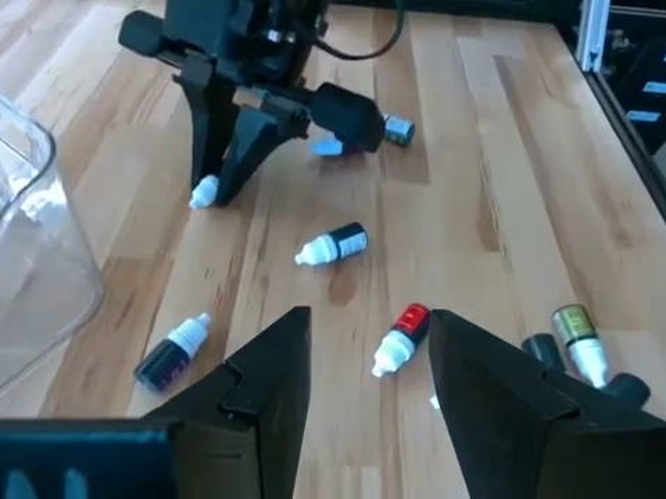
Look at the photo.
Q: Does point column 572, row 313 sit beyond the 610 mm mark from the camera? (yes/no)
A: no
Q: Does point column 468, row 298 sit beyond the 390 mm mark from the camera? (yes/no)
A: no
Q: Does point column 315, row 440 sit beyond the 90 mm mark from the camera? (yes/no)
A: yes
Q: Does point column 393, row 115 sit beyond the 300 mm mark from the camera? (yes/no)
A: yes
